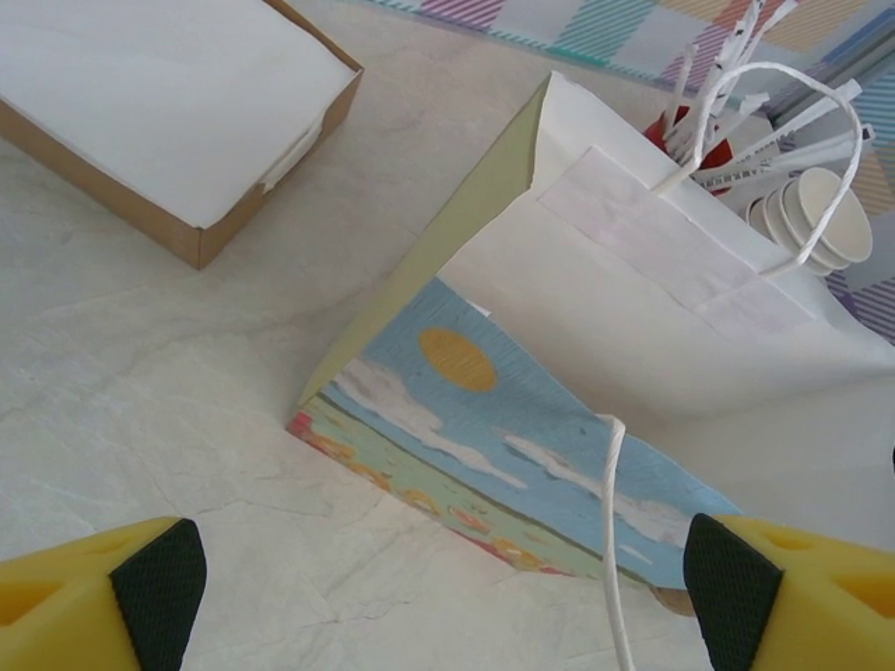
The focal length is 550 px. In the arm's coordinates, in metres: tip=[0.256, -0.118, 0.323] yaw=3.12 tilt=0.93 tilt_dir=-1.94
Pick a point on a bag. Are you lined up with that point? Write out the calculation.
Bag: at (653, 322)
Spot straight below the gripper: (243, 562)
Offset right in the image ~ 0.178 m
Offset up in the image ~ 0.119 m
Image right, in the arm's axes = (cos(yaw), sin(yaw)) = (cos(3.12), sin(3.12)) = (-1.000, 0.022)
Image up, in the arm's axes = (-sin(yaw), cos(yaw)) = (-0.022, -1.000)
Move = offset right * image right + offset up * image up = 0.178 * (-1.000, 0.022) + 0.119 * (-0.022, -1.000) = (-0.181, -0.115) m
New position = tip + move = (0.256, -0.118) + (-0.181, -0.115) = (0.075, -0.233) m
Length of the move = sqrt((-0.181)**2 + (-0.115)**2) = 0.214 m
Lined up (within 0.02 m)? 0.214 >= 0.02, so no
